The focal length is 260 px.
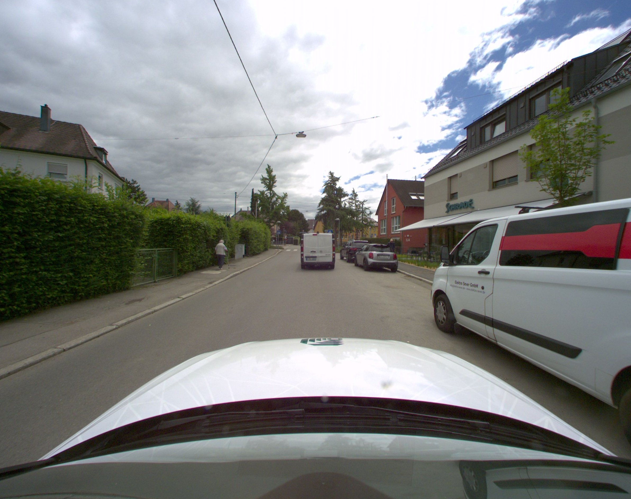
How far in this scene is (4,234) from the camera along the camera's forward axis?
4.29 meters

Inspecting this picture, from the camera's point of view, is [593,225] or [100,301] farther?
[100,301]

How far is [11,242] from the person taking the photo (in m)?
4.81

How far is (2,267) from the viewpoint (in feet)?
15.0

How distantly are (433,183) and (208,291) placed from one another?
19.0m

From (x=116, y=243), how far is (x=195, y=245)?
15.1 feet

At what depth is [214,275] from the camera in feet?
36.9

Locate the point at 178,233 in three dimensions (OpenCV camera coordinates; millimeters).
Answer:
(-5586, -660, 10523)

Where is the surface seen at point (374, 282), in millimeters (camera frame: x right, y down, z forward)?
(2160, 1185, 9425)

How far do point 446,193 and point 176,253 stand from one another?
1803 cm

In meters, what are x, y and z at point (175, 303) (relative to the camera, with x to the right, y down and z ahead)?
(-3.53, 1.35, 6.58)

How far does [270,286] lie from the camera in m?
8.72

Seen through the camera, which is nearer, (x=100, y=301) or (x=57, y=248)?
(x=57, y=248)

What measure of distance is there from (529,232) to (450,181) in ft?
59.6

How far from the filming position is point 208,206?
1600 cm

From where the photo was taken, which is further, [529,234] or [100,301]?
[100,301]

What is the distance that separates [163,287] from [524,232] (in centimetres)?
931

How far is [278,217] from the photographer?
144 ft

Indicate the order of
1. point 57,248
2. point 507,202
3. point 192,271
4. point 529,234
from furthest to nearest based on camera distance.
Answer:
point 507,202 → point 192,271 → point 57,248 → point 529,234

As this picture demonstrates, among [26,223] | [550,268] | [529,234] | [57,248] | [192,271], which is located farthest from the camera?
[192,271]

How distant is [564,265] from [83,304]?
856 centimetres

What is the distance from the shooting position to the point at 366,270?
43.6 feet

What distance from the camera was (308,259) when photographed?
13277 millimetres
